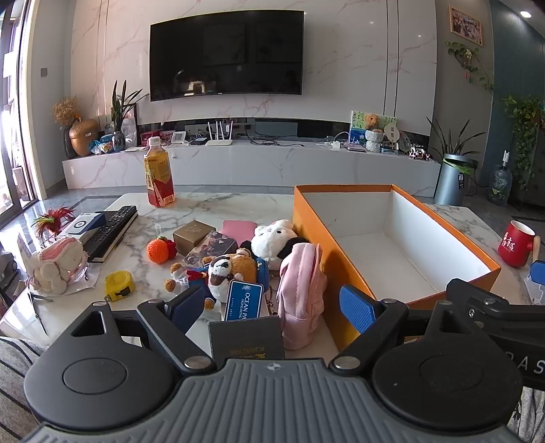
Find the difference in distance from the camera, the surface at 183,195 versus the blue tag seen at 244,299.
How much farther the surface at 183,195 is than the blue tag seen at 244,299 from the camera: 40.3 cm.
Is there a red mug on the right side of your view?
Yes, there is.
How far would I have to move to get from the blue tag seen at 244,299 to the pink plush backpack seen at 299,290 in a straight line?
The blue tag seen at 244,299 and the pink plush backpack seen at 299,290 are 7.2 cm apart.
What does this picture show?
It shows a robot's black grippers over a table of plush toys, small boxes and an orange bin in a room with a wall-mounted television.
At what distance from the camera does the yellow tape measure seen at 117,284 appear?
The range from the camera to the yellow tape measure seen at 117,284 is 32.9 cm.
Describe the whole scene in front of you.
A marble-patterned table holds a cluster of plush toys and small boxes, with a large orange bin with a white interior beside them and a bottle standing further back. Black gripper parts fill the lower part of the view. Behind the table, a television hangs on a marble-patterned wall above a long counter with plants and other small items.
